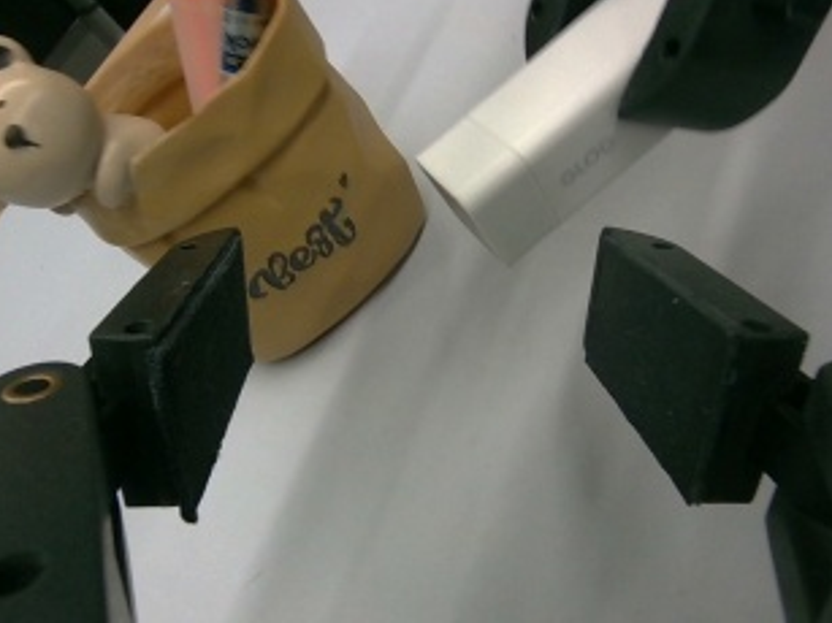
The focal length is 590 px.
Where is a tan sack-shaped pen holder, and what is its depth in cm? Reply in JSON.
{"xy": [280, 166], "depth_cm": 13.8}
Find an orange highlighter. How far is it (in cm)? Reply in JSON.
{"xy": [204, 17], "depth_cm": 14.3}
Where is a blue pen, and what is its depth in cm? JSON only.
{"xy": [250, 6], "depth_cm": 13.4}
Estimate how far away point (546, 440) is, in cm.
13.3
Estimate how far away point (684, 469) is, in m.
0.08
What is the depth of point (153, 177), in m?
0.13
